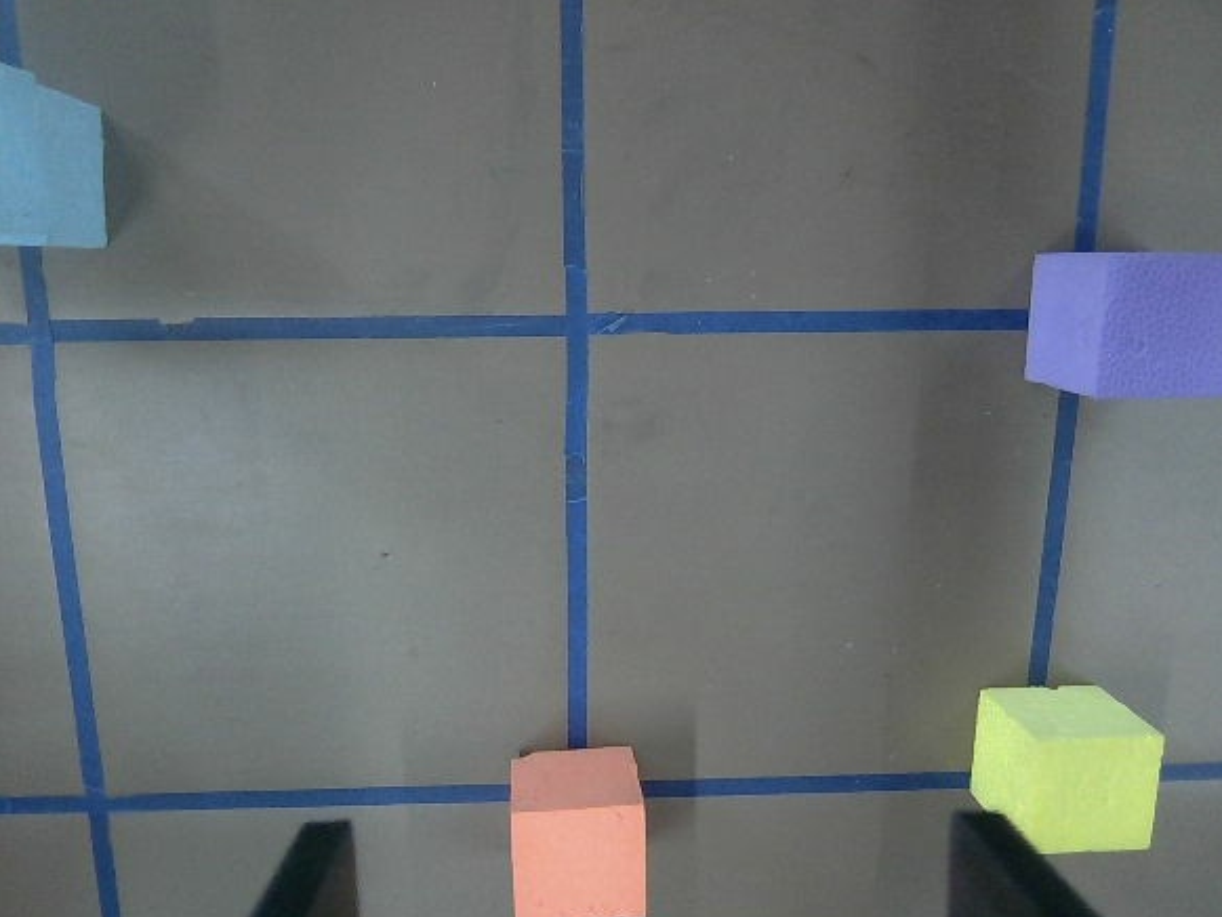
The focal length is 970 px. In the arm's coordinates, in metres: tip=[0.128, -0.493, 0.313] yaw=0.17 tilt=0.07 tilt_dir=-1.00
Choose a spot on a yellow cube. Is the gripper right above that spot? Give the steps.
Yellow cube: at (1067, 760)
Where the gripper would land: (582, 503)
Error right in the image ~ 0.220 m
Error up in the image ~ -0.115 m
Image right, in the arm's axes = (cos(yaw), sin(yaw)) = (cos(0.17), sin(0.17)) = (0.986, 0.169)
Image up, in the arm's axes = (-sin(yaw), cos(yaw)) = (-0.169, 0.986)
Move = error right * image right + error up * image up = 0.220 * (0.986, 0.169) + (-0.115) * (-0.169, 0.986) = (0.236, -0.076) m
Target = tip + move = (0.128, -0.493) + (0.236, -0.076) = (0.364, -0.569) m
Length of the move = sqrt(0.236**2 + (-0.076)**2) = 0.248 m
Lined up (within 0.02 m)? 0.248 >= 0.02, so no
